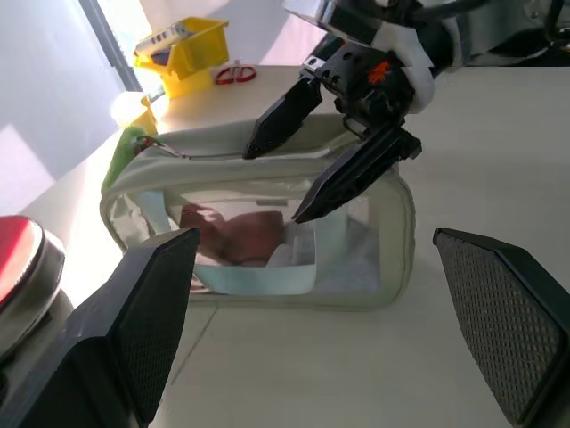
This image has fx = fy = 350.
i need the depth for the spot at pixel [175, 162]
Give it in m.
Answer:
around 0.267 m
So how far away from us is the spot at pixel [177, 255] in this picture (m)?
Answer:
around 0.082 m
The spot at pixel [171, 118] is how far from the camera (m)?
Answer:
around 0.677 m
Which one is closer to the lens, the spot at pixel [352, 77] or the spot at pixel [206, 363], in this image?
Answer:
the spot at pixel [352, 77]
From where this photo was taken, how far away is the spot at pixel [165, 273] (m)?
Answer:
around 0.075 m
Could you check if the spot at pixel [90, 186] is closer to the camera than 0.27 m? Yes or no?
Answer:
no
